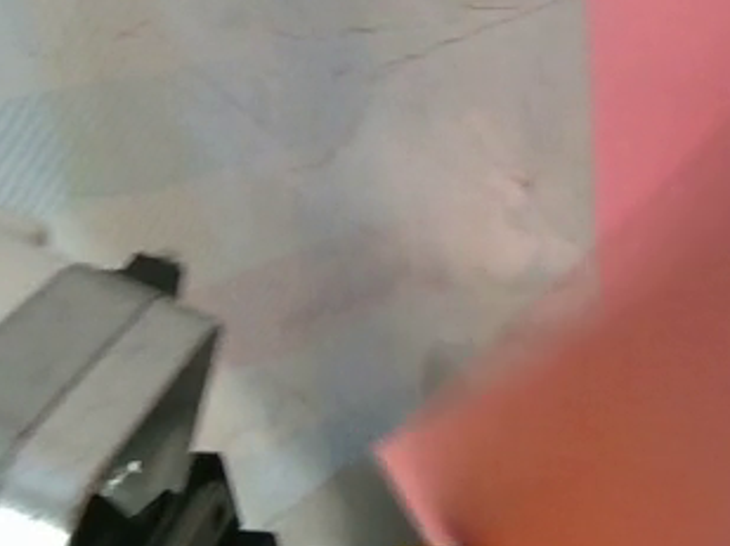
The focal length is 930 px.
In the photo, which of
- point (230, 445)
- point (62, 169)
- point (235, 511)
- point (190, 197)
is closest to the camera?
point (235, 511)

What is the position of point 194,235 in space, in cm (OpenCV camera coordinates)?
(-4.6, -1.0, 25.7)

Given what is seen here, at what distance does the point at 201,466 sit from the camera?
200mm

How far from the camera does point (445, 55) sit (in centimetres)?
13.8

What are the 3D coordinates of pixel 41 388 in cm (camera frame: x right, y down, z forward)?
(-3.8, 1.4, 11.3)

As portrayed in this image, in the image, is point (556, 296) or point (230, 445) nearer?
point (556, 296)

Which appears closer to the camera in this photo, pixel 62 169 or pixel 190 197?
pixel 190 197

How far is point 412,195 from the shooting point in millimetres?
158

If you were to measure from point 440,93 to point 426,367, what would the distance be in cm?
5.4

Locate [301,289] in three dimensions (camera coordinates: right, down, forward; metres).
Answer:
(-0.014, 0.004, 0.208)

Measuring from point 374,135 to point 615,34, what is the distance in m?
0.061

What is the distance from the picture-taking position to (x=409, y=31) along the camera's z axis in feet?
0.474

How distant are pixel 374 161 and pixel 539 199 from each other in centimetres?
4.3

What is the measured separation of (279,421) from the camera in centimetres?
24.4

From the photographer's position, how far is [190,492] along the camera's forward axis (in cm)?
19.2

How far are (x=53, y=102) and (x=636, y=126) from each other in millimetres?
275

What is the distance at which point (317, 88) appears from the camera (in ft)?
0.572

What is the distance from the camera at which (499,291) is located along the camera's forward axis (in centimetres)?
14.5

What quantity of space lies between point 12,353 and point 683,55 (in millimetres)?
87

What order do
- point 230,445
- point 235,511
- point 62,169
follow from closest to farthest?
point 235,511
point 230,445
point 62,169

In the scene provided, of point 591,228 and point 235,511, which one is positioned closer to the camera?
point 591,228

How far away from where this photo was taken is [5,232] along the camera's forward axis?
142 millimetres

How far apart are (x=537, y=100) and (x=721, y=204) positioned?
0.103 ft
